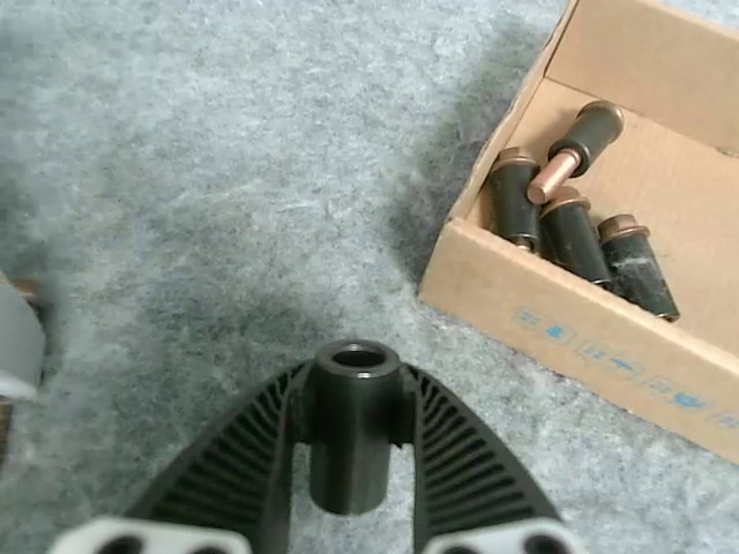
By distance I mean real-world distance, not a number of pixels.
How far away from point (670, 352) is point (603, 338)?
0.017 metres

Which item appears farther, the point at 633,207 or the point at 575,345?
the point at 633,207

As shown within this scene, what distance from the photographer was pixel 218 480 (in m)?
0.085

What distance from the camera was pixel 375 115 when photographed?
0.230 m

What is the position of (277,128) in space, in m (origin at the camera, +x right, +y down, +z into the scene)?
(-0.045, -0.063, 0.220)

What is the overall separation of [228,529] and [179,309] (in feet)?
0.380

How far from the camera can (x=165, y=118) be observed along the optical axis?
0.216 meters

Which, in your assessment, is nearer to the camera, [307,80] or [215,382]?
[215,382]

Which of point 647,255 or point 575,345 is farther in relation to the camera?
point 647,255

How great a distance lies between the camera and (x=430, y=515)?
0.082 metres

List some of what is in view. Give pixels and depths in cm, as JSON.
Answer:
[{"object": "cardboard box", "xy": [577, 335], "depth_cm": 15.7}, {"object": "black sleeve", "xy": [349, 428], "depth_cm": 11.3}]

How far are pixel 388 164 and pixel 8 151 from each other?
0.484 feet

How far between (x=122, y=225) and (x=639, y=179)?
211 millimetres

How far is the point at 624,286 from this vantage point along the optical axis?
186 millimetres

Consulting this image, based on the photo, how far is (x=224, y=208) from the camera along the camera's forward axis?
199mm

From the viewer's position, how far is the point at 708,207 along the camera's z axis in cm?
22.5

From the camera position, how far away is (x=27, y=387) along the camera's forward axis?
0.143 metres

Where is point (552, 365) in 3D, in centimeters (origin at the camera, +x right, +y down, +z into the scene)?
(5.8, 3.0, 18.0)
